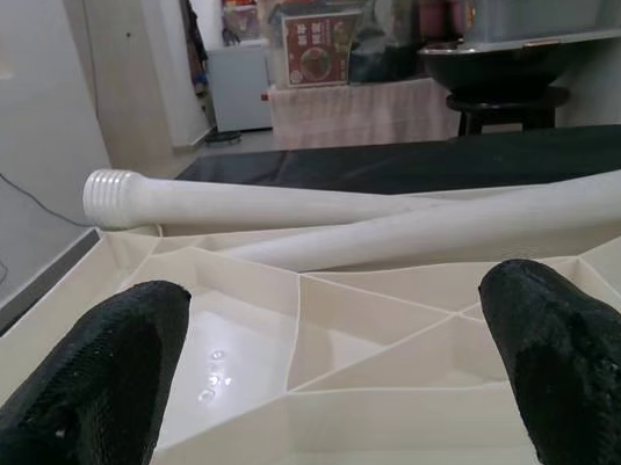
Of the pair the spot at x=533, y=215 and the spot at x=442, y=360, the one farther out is the spot at x=533, y=215.
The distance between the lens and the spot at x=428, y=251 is 11.4 inches.
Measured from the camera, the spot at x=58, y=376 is 2.5 inches away.
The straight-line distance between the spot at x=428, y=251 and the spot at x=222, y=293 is 5.1 inches.
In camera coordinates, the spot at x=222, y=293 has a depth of 11.5 inches.
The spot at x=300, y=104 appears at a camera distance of 51.8 inches.
